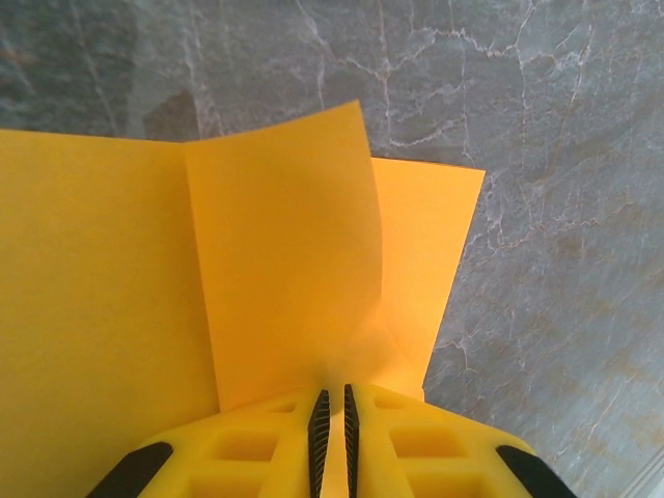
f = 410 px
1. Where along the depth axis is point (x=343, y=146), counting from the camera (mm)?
Depth: 74 mm.
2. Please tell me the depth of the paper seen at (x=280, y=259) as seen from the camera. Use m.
The depth is 0.075 m.
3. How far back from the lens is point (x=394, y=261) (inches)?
3.6 in or so.
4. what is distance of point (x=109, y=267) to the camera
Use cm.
The depth is 5.7 cm.
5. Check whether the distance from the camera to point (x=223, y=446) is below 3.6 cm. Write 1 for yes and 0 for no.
0
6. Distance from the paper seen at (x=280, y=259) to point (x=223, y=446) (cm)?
Close to 3.4 cm.
